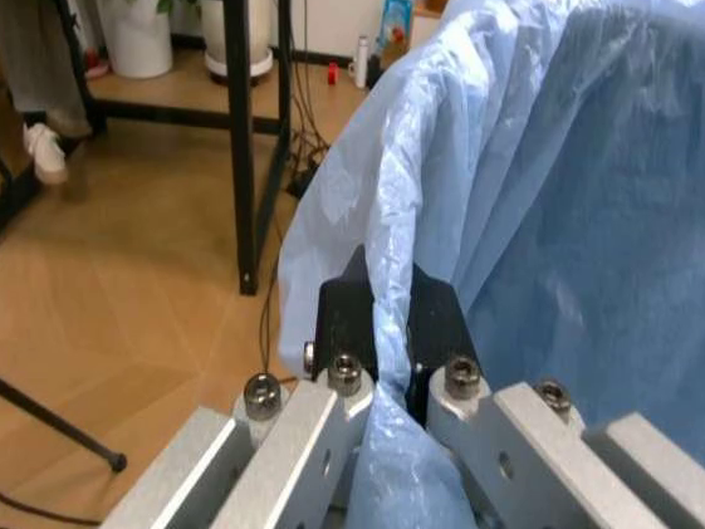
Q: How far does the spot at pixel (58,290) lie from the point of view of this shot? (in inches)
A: 50.3in.
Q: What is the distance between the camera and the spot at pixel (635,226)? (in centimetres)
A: 18.0cm.
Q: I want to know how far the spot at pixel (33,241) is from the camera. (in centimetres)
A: 141.0cm.
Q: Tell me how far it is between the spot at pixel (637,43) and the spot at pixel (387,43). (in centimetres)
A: 245.4cm.
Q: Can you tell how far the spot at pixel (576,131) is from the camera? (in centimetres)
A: 17.7cm.
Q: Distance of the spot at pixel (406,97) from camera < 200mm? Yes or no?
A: Yes.
